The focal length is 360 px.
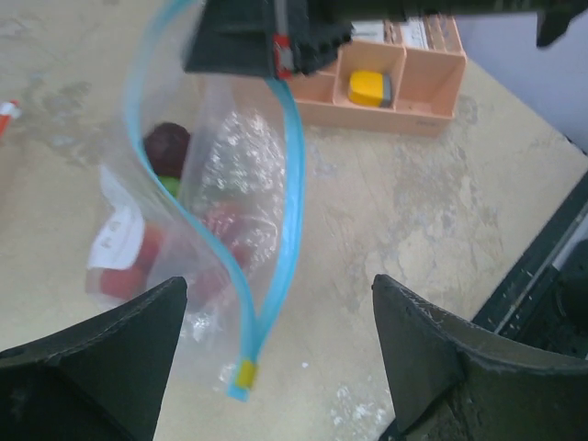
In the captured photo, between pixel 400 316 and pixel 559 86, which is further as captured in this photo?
pixel 559 86

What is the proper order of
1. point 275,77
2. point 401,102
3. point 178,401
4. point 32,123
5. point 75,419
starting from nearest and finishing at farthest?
point 75,419, point 275,77, point 178,401, point 32,123, point 401,102

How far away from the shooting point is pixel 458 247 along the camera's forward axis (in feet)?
1.441

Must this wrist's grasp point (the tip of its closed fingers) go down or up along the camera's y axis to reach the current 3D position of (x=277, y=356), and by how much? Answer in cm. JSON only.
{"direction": "down", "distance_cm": 10.6}

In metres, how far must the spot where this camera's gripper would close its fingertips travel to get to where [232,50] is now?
0.140

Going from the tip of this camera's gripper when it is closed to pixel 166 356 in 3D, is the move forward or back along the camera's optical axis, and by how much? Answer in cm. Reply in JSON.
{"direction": "back", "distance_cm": 2.4}

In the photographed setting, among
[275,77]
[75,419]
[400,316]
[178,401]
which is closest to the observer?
[75,419]

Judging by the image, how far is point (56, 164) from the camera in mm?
391

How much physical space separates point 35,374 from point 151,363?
0.172 ft

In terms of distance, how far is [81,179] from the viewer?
0.389 metres

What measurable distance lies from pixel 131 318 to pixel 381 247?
35.3cm

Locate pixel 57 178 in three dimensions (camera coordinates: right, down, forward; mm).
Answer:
(-263, -49, 385)

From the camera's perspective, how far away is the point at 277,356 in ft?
1.162

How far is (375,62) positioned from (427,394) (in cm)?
44.3

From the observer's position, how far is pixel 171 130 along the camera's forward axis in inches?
11.87

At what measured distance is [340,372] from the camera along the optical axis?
0.358m

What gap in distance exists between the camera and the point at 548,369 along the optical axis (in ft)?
0.158

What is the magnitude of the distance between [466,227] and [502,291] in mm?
87

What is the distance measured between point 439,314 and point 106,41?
0.543 metres

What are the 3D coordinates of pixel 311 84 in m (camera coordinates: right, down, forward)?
(0.017, -0.174, 0.444)

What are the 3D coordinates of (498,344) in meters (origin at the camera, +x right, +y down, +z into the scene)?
(0.044, 0.027, 0.078)

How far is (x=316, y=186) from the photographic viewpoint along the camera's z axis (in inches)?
17.23

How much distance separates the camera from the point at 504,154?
0.515m

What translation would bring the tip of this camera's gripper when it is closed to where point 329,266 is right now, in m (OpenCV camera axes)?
(0.042, 0.023, 0.252)

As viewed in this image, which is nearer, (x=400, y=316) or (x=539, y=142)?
(x=400, y=316)

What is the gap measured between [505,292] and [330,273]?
21.8 centimetres

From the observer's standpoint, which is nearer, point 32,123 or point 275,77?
point 275,77
